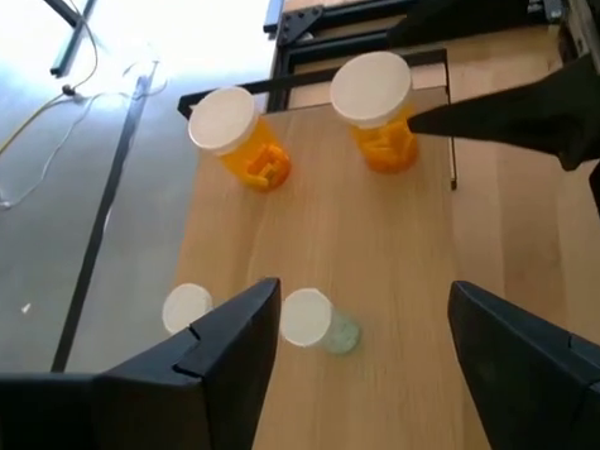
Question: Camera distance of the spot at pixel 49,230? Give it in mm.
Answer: Approx. 1766 mm.

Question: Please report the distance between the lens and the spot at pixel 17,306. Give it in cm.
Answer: Approx. 164.6 cm.

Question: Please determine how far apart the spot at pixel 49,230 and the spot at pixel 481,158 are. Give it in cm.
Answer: Approx. 182.5 cm.

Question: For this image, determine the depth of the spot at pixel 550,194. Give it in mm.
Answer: Approx. 375 mm.

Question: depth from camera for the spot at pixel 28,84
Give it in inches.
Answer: Approx. 91.2 in.

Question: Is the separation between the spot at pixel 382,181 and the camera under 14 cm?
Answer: No.

